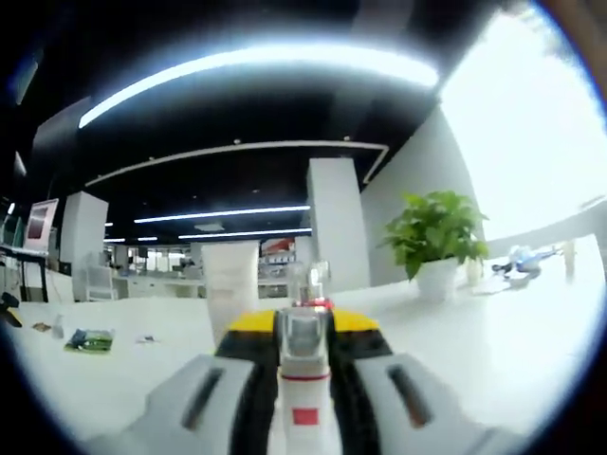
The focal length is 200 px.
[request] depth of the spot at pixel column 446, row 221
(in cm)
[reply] I'd say 44.3cm.
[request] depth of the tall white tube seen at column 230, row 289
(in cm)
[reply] I'd say 16.4cm.
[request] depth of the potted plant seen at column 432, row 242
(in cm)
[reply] I'd say 41.0cm.
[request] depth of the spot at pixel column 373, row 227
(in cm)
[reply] I'd say 394.9cm.
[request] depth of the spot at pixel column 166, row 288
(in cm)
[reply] I'd say 229.7cm.
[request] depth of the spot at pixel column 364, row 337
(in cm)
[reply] I'd say 7.7cm.
